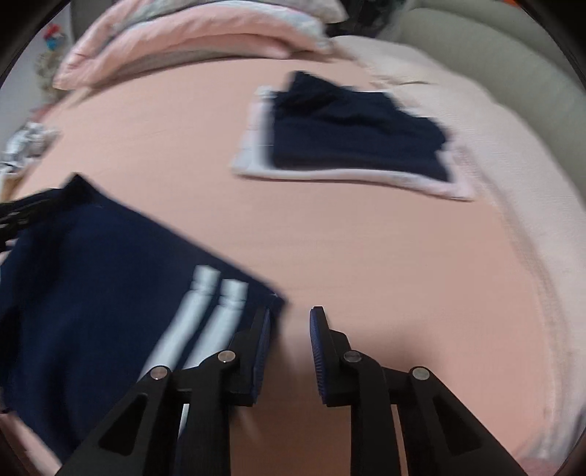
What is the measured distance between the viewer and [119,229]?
0.143 metres

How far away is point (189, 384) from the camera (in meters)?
0.065

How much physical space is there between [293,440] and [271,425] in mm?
16

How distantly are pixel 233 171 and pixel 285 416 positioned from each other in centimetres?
19.0

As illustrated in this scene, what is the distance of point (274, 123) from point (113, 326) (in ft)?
0.721

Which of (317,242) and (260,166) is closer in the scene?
(317,242)

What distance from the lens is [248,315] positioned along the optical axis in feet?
0.416

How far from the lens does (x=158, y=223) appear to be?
15.2cm

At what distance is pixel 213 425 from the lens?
45 mm

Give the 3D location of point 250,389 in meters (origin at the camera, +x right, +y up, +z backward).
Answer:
(-0.014, -0.044, -0.064)

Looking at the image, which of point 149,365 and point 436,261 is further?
point 436,261

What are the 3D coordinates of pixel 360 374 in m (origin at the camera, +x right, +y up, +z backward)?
(0.023, -0.041, -0.068)

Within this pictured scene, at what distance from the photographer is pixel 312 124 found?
198mm

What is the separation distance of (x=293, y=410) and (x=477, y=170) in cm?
32.1

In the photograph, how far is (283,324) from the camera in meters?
0.129

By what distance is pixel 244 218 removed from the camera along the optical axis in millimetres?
162

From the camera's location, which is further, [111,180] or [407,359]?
[111,180]

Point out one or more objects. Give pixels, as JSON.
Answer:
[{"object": "beige blanket", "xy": [513, 154]}]
